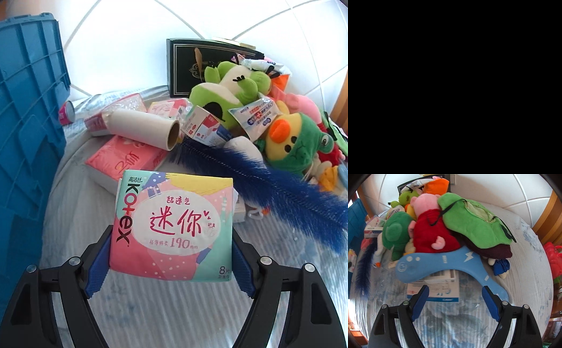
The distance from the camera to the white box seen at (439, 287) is 171 millimeters.
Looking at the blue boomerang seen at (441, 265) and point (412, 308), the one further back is the blue boomerang seen at (441, 265).
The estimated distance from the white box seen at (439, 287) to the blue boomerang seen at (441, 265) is 57 millimeters.
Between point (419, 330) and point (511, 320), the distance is 201 millimeters.
